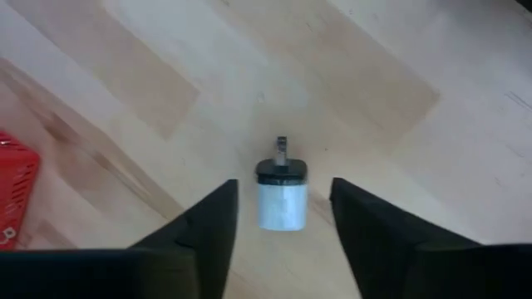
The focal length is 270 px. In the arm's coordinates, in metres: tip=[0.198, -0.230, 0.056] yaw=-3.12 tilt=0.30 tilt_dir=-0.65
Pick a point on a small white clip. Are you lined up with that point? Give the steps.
Small white clip: pixel (281, 198)
Spot straight below the gripper: (303, 169)
Gap right in the image ~ -0.010 m
Gap up in the image ~ -0.013 m
Image right, in the arm's axes = (cos(yaw), sin(yaw)) = (cos(-3.12), sin(-3.12)) = (-1.000, -0.022)
Image up, in the arm's axes = (-sin(yaw), cos(yaw)) = (0.022, -1.000)
Move = gap right * image right + gap up * image up = -0.010 * (-1.000, -0.022) + (-0.013) * (0.022, -1.000) = (0.010, 0.013) m
New position = tip + move = (0.198, -0.230) + (0.010, 0.013) = (0.208, -0.217) m
Distance to move = sqrt(0.010**2 + 0.013**2) = 0.016 m
Lined up (within 0.02 m)? 0.016 < 0.02, so yes
